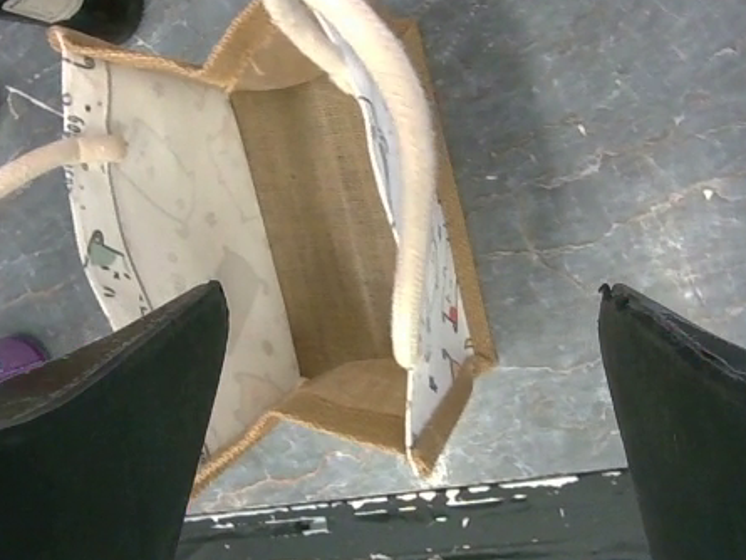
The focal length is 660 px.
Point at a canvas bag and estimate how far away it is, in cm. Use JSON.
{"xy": [282, 175], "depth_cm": 42.4}
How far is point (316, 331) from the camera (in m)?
0.43
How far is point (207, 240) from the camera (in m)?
0.37
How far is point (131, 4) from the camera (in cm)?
43.1
